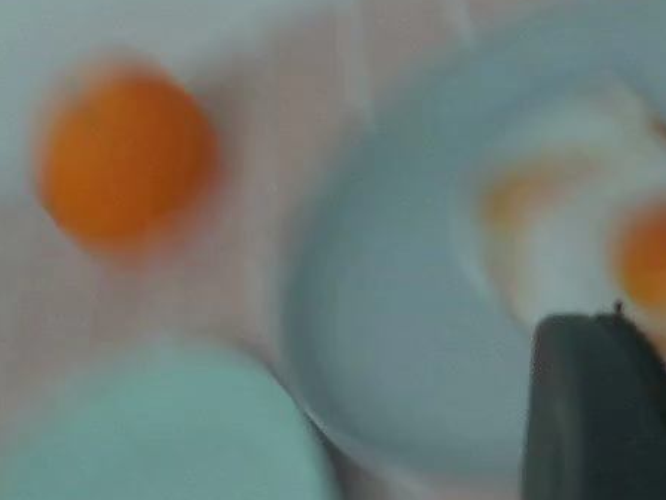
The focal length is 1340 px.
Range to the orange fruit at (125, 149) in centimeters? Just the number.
52.5
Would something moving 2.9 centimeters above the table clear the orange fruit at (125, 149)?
No.
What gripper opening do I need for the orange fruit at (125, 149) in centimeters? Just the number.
7.4
